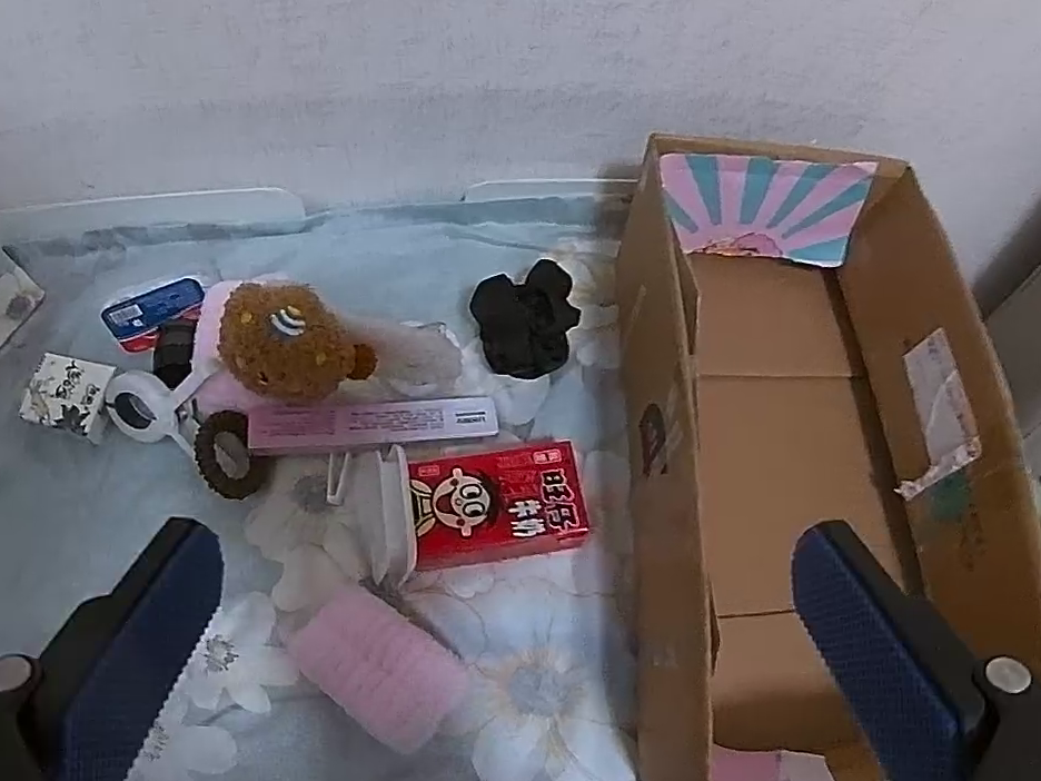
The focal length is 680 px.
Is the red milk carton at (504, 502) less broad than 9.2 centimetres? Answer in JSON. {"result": true}
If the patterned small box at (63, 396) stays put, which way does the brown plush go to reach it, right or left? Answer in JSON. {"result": "left"}
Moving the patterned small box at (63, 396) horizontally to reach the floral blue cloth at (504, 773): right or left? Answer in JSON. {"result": "right"}
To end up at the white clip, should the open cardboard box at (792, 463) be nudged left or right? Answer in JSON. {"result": "left"}
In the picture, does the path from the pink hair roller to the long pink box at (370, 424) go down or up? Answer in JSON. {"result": "up"}
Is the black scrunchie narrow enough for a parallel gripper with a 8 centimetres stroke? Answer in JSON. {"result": true}
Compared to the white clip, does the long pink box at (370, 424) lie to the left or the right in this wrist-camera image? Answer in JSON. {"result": "right"}
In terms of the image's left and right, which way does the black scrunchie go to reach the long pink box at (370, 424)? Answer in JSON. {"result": "left"}
